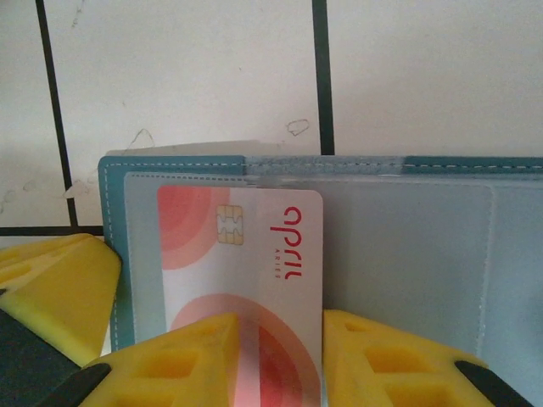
Please report the distance between the lens and pixel (312,195). (in cm) Number only.
Answer: 8.5
Tell me if pixel (377,313) is farther away than pixel (129,197).
Answer: No
What's the distance from my viewpoint to pixel (104,317)? (in cm) Number only.
Answer: 10.7
is the camera less than 6 centimetres away from pixel (168,64)
Answer: No
how far away is pixel (106,46) from the camera in this shot
(in cm) Number only.
Answer: 11.3
Give the depth of pixel (440,225) relative to the camera. (in cm) Number only.
Answer: 8.4
Pixel (104,317) to pixel (440,225), how far? (in cm) Number only.
Answer: 10.3
